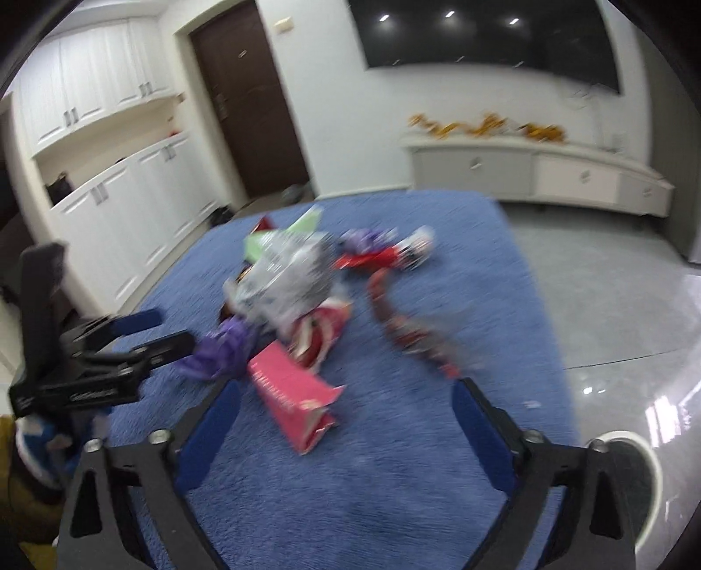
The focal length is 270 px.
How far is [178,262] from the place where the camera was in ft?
1.41

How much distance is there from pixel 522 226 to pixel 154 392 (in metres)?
1.45

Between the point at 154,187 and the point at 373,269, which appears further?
the point at 154,187

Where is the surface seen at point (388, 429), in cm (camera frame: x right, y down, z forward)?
(2.6, 7.7, 15.4)

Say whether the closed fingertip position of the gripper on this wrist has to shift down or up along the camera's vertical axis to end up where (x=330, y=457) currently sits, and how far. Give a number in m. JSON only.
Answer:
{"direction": "down", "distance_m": 0.058}

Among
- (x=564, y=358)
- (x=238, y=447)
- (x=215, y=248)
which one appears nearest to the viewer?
(x=238, y=447)

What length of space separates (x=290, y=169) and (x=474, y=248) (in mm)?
2185

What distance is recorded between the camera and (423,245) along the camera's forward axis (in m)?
0.25

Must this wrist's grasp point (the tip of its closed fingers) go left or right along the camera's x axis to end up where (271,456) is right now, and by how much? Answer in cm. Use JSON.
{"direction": "left", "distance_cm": 5.0}

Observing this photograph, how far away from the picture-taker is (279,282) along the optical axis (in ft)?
0.60

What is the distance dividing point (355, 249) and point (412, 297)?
8.2cm

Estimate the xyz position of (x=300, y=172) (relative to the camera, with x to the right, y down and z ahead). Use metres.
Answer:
(-0.381, -1.114, 2.062)

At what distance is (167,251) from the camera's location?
65.59 inches

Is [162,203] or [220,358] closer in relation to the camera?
[220,358]

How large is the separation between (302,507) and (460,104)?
1.54 metres

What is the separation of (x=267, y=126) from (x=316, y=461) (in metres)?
2.36

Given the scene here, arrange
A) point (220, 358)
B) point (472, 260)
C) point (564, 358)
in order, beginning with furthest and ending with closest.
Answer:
point (564, 358) > point (472, 260) > point (220, 358)

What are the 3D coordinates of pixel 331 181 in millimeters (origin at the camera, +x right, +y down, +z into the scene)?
(-90, -747, 1508)

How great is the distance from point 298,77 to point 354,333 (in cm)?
153.6

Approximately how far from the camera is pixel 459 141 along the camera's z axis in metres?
0.94

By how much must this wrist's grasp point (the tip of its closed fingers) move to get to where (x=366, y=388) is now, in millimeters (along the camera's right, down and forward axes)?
(13, 21, 51)

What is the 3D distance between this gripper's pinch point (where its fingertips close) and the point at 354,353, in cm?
7.5

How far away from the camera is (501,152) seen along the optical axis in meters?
0.91

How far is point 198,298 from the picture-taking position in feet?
1.04

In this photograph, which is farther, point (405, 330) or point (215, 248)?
point (215, 248)

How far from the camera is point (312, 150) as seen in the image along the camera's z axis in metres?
1.38

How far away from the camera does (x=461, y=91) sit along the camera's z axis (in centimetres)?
93.8
